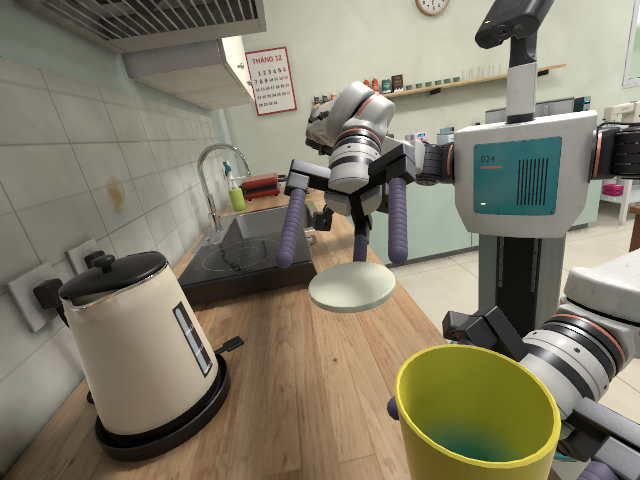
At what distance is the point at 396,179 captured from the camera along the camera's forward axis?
306 mm

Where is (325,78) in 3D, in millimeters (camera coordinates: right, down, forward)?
(48, -1399, 2669)

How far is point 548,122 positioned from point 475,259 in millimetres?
2147

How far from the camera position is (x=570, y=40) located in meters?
2.821

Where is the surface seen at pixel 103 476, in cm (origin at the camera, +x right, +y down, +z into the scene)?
(-25.8, 28.2, 36.7)

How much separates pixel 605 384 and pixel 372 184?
10.65 inches

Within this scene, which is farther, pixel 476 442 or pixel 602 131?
pixel 602 131

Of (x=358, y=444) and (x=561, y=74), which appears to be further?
(x=561, y=74)

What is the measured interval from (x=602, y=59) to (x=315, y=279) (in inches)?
161.23

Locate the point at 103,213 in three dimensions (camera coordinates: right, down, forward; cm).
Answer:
(-48.9, -6.0, 69.6)

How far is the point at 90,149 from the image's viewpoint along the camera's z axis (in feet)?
2.279

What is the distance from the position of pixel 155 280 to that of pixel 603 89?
13.907ft

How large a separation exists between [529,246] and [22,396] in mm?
1267

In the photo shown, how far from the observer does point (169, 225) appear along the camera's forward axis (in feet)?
3.425

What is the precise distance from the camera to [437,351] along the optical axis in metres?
0.236

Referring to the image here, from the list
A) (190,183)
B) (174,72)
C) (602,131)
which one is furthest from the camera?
(190,183)

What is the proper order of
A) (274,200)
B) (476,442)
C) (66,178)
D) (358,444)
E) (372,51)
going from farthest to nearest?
(372,51), (274,200), (66,178), (358,444), (476,442)

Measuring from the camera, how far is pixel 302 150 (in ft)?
9.295

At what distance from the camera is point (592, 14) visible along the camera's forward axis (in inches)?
109.23

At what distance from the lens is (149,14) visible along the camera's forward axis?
2.424 ft

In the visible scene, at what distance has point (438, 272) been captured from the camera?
2554mm

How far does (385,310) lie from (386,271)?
278 mm

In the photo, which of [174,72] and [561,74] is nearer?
[174,72]
